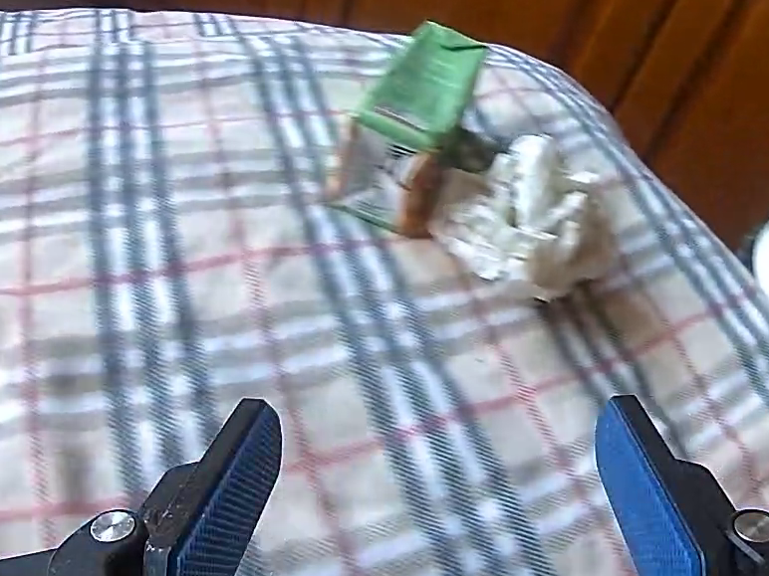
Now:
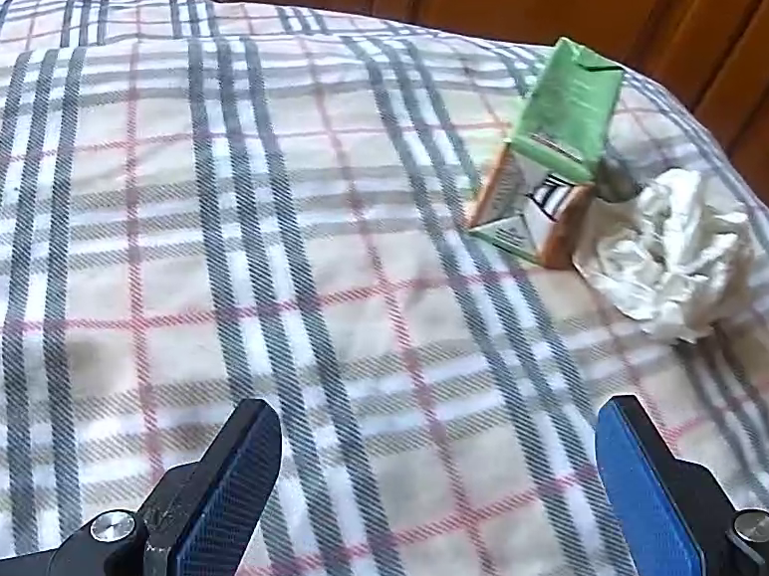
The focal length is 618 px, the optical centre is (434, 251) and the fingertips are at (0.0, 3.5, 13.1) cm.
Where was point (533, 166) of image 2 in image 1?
[378, 137]
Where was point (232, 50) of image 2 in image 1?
[131, 53]
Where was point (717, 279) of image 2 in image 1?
[568, 237]
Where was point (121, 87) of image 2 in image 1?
[29, 89]
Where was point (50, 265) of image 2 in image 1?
out of view
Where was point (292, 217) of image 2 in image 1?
[168, 196]
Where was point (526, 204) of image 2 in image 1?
[379, 175]
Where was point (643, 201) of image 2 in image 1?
[498, 168]
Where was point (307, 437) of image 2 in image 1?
[164, 385]
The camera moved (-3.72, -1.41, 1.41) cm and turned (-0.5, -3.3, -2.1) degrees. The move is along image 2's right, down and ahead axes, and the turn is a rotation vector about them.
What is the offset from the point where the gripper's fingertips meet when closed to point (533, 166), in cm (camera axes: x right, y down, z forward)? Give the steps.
Same point in image 1: (378, 137)
Lens distortion: small
With the camera's turn undone = (378, 137) rotated by (0.5, 3.3, 2.1) degrees = (418, 130)
Disparity in x = 418 - 533 = -115 px
Pixels from centre = 418 - 434 = -16 px
Depth = (focal length · move right - pixels from centre · move ahead) / disparity = (618 · (-3.72) - (-16) · 1.41) / (-115) = (-2298.96 - (-22.56)) / (-115) = -2276.4 / (-115) = 19.8 cm
Right of the camera = (x - centre x) · depth / focal length = (533 - 434) · 19.8 / 618 = 3.2 cm
Down from the camera = (y - centre y) · depth / focal length = (166 - 251) · 19.8 / 618 = -2.7 cm
From the fingertips = (right, down, depth) - fingertips = (3.2, -2.7, 19.8) - (0.0, 3.5, 13.1) = (3.2, -6.2, 6.7) cm
Between the fingers? no
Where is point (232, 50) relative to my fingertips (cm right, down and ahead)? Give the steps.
Same point in image 1: (131, 53)
Lens distortion: too large to triangulate
Depth by eye ≈ 24.8 cm
Right of the camera ≈ -8.7 cm
Down from the camera ≈ -8.7 cm
From the fingertips = (right, down, depth) - fingertips = (-8.7, -8.7, 24.8) - (0.0, 3.5, 13.1) = (-8.7, -12.2, 11.7) cm
Between the fingers? no
